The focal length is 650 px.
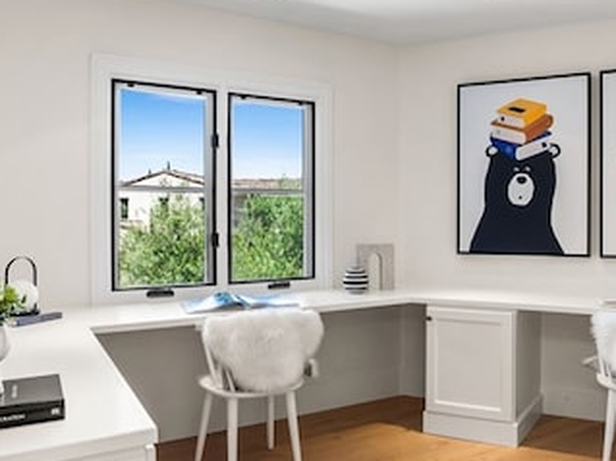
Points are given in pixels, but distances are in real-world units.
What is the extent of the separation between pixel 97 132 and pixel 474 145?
218 cm

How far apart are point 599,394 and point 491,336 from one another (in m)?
0.91

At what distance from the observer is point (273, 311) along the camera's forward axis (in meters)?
3.04

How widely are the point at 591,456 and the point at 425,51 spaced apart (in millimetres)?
2752

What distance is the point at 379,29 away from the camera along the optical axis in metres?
4.12

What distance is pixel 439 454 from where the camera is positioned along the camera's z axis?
10.9ft

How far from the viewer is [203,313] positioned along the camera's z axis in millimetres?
3275

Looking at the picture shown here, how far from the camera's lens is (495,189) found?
4.03m

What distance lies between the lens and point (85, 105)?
357 cm

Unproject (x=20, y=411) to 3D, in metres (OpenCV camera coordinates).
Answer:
(-0.59, 0.38, 1.49)

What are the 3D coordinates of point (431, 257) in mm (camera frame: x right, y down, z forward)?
(844, 183, 4350)

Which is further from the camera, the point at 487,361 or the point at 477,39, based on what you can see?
the point at 477,39

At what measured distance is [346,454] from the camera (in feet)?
11.2

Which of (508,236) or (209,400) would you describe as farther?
(508,236)

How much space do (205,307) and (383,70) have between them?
6.75 feet

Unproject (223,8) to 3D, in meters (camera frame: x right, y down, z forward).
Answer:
(-0.45, -1.25, 3.85)

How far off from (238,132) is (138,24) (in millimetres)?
768

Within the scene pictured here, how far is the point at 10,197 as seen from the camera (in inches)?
135

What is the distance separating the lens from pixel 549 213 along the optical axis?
151 inches

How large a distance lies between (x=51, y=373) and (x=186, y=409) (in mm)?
1900

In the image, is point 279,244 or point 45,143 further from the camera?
point 279,244
